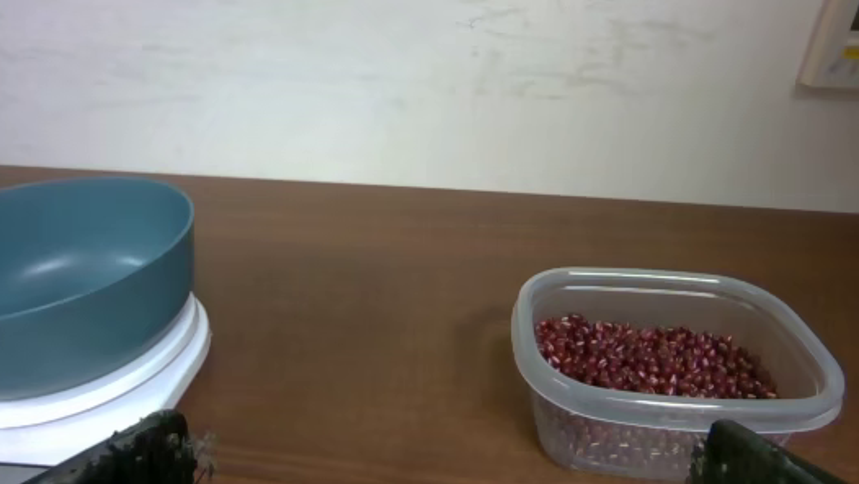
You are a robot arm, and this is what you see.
[request] Could you tell me how far to the left or right the bowl at x=66, y=259 is from the fingers?
[reply] 10.5 inches left
